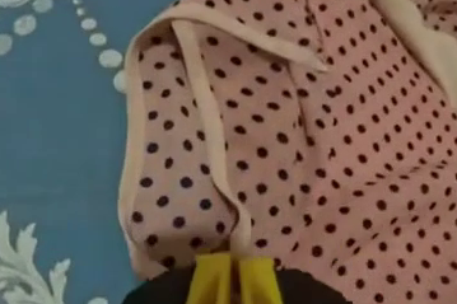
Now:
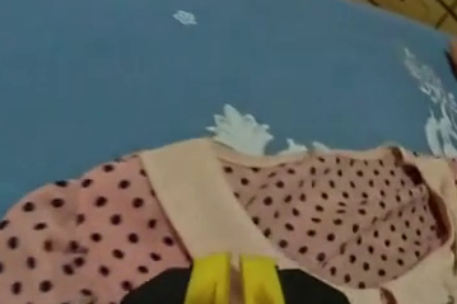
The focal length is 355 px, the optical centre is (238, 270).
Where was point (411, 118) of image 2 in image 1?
out of view
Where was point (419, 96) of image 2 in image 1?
out of view
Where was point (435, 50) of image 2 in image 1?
out of view
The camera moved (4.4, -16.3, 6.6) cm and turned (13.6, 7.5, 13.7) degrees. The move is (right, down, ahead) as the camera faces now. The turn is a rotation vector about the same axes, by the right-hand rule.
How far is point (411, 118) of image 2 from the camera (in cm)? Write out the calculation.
In image 1: out of view, so can't triangulate
Depth ≈ 45.9 cm
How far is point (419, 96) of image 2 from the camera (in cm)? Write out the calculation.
In image 1: out of view, so can't triangulate
Depth ≈ 49.7 cm
